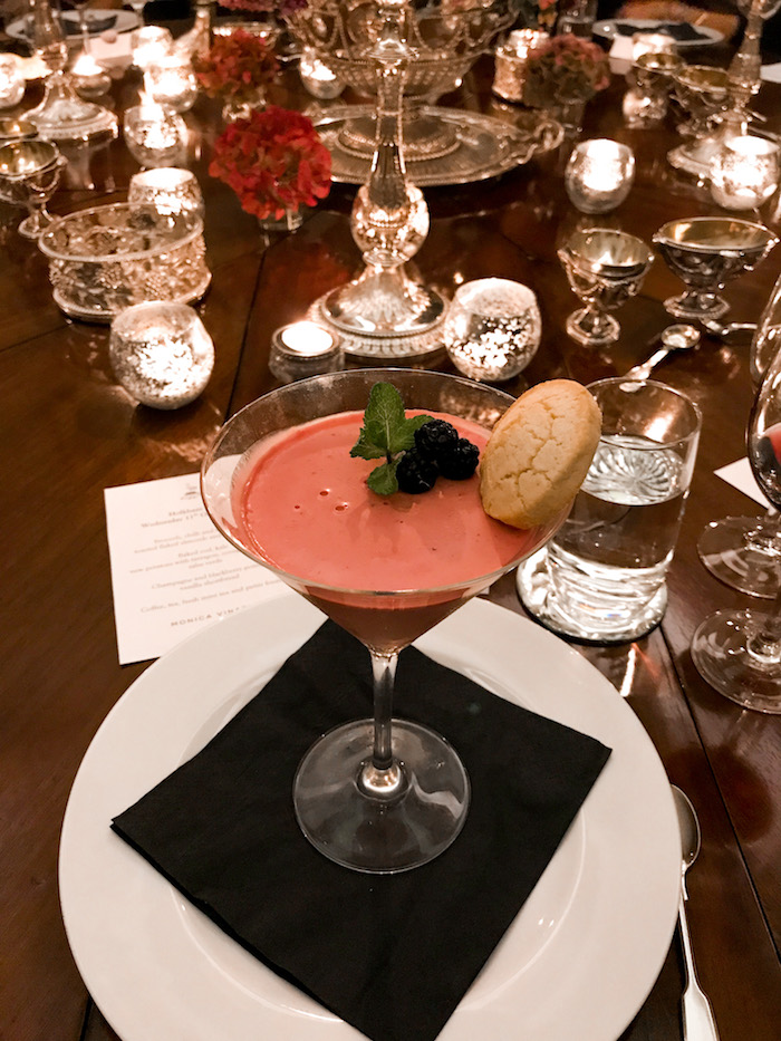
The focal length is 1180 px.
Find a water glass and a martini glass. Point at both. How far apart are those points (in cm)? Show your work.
Water glass: pixel (620, 518), depth ≈ 48.2 cm
Martini glass: pixel (375, 757), depth ≈ 47.5 cm
Gap in the image plane ≈ 13.9 cm
Depth gap = 48.2 - 47.5 = 0.7 cm
Straight-line distance = √(gap in the image plane² + depth gap²) = √(13.9² + 0.7²) = 13.9 cm
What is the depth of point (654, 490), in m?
0.48
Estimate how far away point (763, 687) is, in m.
0.48
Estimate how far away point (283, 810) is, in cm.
44.0
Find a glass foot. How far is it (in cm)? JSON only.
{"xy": [387, 813], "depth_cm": 46.6}
